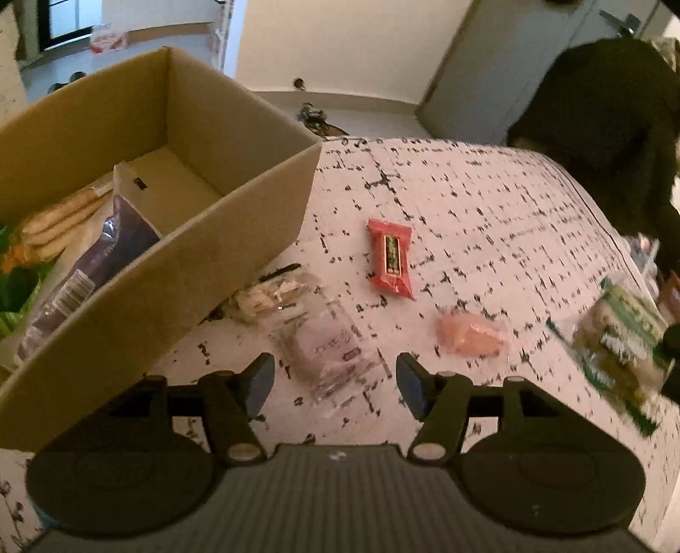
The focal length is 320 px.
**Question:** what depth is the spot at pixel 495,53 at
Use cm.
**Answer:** 91.6

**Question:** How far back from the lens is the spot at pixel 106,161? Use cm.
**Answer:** 17.8

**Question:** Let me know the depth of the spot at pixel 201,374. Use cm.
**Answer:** 15.8

